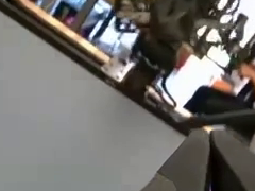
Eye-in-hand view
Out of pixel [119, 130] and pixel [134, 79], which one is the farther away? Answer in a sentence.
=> As for pixel [119, 130] and pixel [134, 79], the farther away is pixel [134, 79].
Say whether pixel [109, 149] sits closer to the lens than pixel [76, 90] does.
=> Yes
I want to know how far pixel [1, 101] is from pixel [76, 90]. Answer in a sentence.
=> Going straight from pixel [1, 101] to pixel [76, 90] covers 18.0 centimetres.
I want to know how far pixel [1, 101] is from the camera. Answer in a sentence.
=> Pixel [1, 101] sits 48.2 centimetres from the camera.
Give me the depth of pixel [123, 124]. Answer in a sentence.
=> The camera is separated from pixel [123, 124] by 64.2 centimetres.
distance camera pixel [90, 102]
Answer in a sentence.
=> The depth of pixel [90, 102] is 63.8 centimetres.
